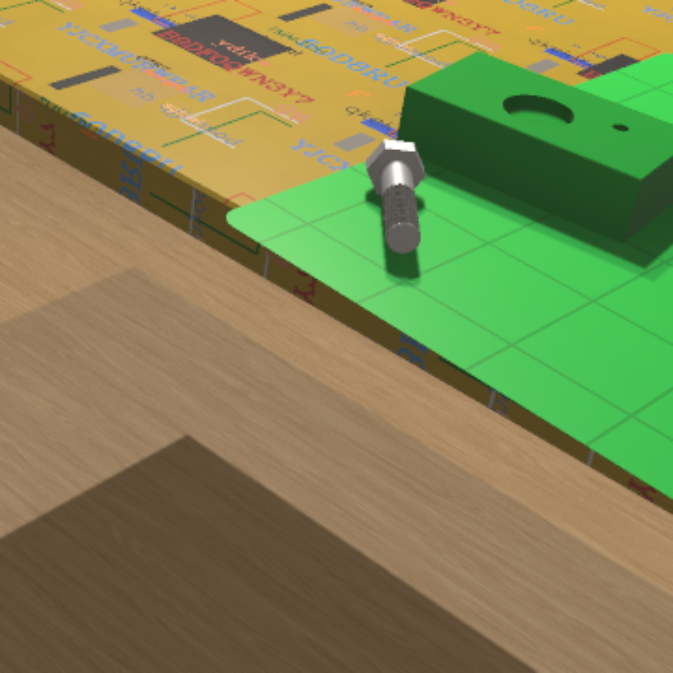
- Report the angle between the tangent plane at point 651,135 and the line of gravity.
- ~90 degrees
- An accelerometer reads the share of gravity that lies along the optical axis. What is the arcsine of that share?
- ~33 degrees
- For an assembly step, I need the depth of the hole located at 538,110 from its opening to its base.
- ~0.007 meters
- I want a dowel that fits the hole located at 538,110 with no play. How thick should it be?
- ~0.036 meters
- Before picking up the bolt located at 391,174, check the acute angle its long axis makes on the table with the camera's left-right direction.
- ~89 degrees
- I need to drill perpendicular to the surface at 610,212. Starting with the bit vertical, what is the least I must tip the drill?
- ~90 degrees
